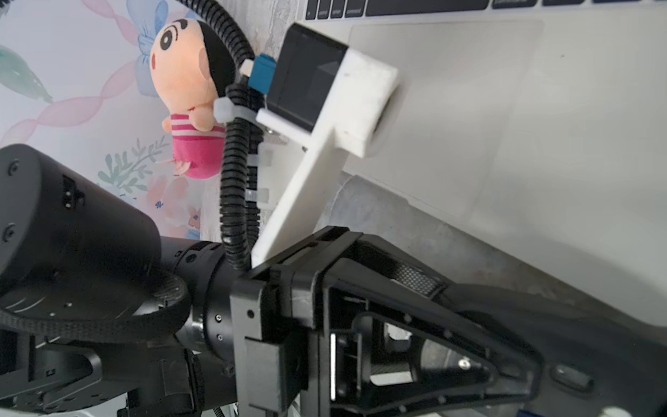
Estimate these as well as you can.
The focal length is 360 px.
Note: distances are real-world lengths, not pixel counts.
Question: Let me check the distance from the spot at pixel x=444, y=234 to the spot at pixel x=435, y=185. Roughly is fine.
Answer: ~3 centimetres

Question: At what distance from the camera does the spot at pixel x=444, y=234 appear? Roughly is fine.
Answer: ~21 centimetres

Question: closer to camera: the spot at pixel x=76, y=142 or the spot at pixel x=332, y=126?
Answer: The spot at pixel x=332, y=126

